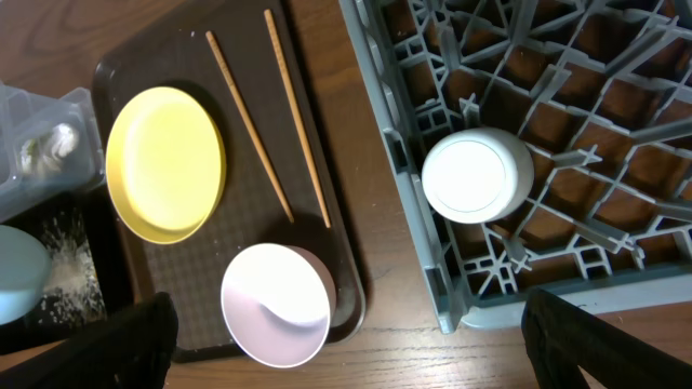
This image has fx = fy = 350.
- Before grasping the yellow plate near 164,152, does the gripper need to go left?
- Yes.
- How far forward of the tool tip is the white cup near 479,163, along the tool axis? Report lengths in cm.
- 12.6 cm.
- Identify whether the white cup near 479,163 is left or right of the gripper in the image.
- Right.
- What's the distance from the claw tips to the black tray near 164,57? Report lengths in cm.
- 44.6 cm.
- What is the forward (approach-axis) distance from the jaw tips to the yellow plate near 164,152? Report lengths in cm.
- 34.0 cm.
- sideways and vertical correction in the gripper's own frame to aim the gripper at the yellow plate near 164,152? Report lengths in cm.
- Left: 22.2 cm, down: 6.3 cm.
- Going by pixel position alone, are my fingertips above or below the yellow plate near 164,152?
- Below.
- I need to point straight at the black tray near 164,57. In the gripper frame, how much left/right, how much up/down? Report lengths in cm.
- Left: 22.1 cm, up: 4.5 cm.
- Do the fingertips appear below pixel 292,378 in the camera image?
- No.
